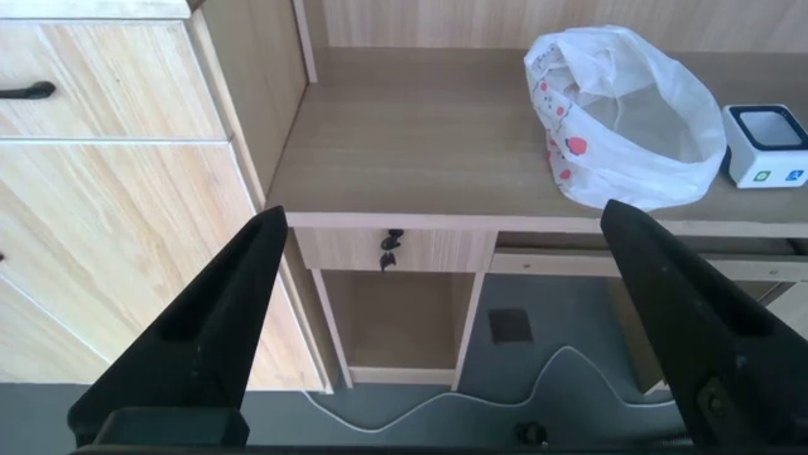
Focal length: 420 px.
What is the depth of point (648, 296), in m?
0.10
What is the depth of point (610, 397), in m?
1.06
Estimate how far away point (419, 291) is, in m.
1.10
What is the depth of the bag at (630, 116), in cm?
61.2
